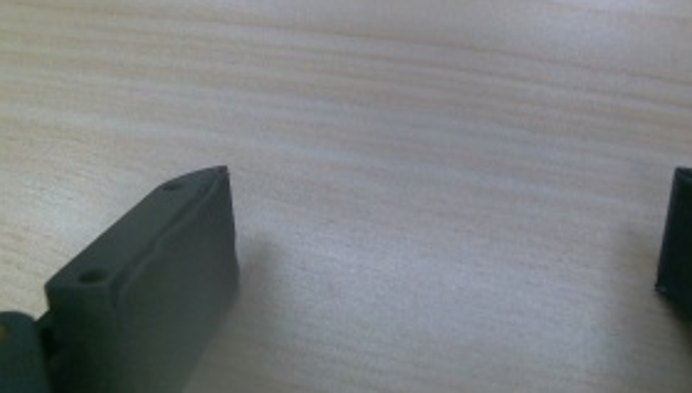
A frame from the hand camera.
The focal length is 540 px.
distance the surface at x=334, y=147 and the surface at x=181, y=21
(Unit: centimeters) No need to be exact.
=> approximately 5 cm
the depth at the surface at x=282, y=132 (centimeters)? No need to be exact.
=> approximately 12 cm
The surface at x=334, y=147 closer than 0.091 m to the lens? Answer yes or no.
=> no
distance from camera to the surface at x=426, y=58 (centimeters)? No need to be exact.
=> approximately 13 cm
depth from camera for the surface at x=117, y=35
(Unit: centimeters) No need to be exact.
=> approximately 14 cm
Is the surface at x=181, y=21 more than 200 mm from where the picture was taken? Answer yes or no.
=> no
